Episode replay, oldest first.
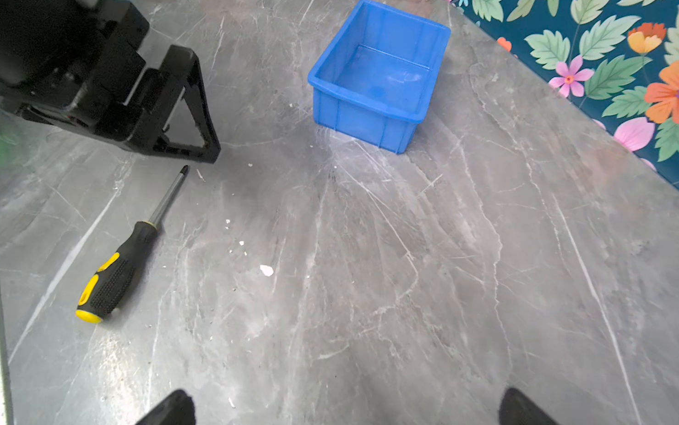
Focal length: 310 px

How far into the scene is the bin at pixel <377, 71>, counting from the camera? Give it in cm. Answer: 46.1
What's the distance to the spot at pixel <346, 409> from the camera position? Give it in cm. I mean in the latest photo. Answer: 22.7
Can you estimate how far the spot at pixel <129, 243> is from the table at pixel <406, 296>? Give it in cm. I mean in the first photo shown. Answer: 24.9
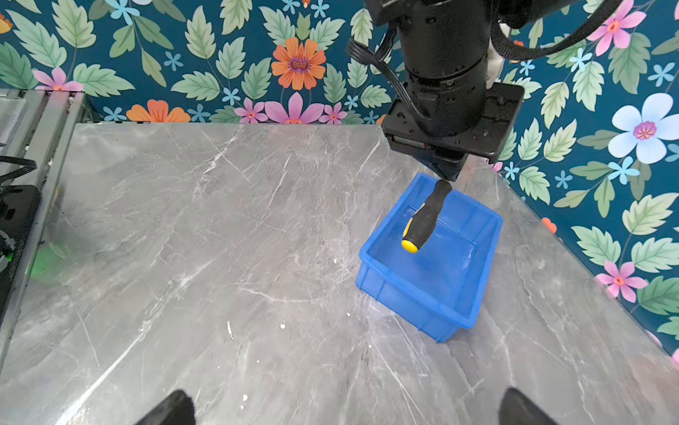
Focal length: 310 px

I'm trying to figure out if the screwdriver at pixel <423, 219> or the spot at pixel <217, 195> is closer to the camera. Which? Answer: screwdriver at pixel <423, 219>
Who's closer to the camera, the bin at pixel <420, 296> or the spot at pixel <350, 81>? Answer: bin at pixel <420, 296>
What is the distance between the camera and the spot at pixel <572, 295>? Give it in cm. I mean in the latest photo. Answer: 44.6
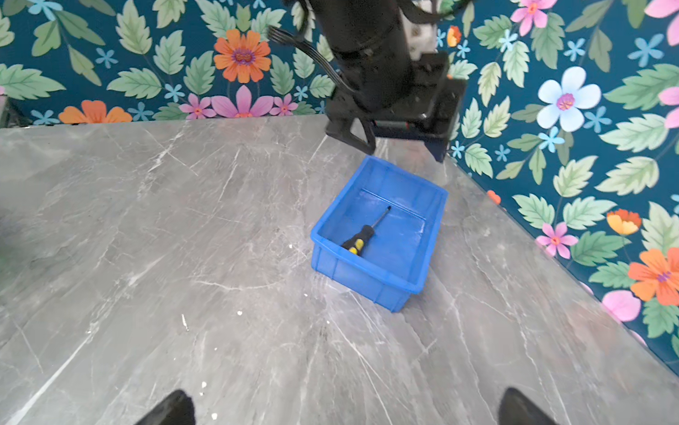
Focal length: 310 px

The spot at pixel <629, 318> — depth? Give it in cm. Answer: 44.4
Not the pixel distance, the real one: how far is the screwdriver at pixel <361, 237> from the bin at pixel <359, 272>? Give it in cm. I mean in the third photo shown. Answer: 8.2
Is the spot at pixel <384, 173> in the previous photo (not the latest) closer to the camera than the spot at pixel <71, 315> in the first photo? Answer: No
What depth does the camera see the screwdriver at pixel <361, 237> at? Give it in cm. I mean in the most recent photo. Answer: 41.5
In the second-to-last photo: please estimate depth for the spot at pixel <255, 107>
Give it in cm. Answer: 59.6
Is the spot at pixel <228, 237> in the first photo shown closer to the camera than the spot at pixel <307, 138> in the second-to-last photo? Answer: Yes
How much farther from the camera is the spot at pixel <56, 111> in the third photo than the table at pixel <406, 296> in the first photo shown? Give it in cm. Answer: 21.0
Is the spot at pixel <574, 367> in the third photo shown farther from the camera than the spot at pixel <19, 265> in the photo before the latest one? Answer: Yes
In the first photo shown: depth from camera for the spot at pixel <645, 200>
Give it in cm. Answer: 39.4
